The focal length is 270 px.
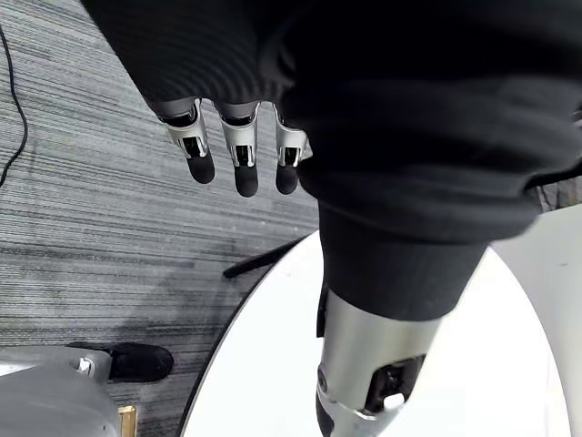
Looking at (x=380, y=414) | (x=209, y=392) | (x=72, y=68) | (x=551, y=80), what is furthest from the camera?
(x=72, y=68)

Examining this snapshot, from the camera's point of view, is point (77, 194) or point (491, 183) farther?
point (77, 194)

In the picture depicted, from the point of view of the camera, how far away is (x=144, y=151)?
630 mm

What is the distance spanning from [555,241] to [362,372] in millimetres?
818

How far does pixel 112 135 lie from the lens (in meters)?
0.604

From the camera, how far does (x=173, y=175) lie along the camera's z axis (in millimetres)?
650

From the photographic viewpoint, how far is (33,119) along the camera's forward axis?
1.774 ft

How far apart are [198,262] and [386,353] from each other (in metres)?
0.624

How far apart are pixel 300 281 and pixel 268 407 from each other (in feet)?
0.419

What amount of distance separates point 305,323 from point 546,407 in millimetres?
575

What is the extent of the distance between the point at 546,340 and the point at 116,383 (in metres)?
0.872

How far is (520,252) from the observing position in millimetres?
700

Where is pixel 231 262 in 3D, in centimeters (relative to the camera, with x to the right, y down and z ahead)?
(-16.5, 8.4, 67.3)

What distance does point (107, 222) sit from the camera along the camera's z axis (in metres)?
0.565

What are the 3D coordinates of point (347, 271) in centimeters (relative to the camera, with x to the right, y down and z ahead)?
(1.2, 1.0, 6.5)

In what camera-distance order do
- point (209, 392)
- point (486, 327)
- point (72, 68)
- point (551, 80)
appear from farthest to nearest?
point (72, 68) → point (486, 327) → point (209, 392) → point (551, 80)

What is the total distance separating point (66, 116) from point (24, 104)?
2.82 inches

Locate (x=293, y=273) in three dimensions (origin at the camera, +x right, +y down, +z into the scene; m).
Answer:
(-0.006, 0.052, 0.315)

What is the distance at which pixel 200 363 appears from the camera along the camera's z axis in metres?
0.593

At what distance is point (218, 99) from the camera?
8.5cm

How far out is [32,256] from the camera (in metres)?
0.497

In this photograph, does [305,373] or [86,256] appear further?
[86,256]

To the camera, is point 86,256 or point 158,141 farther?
point 158,141
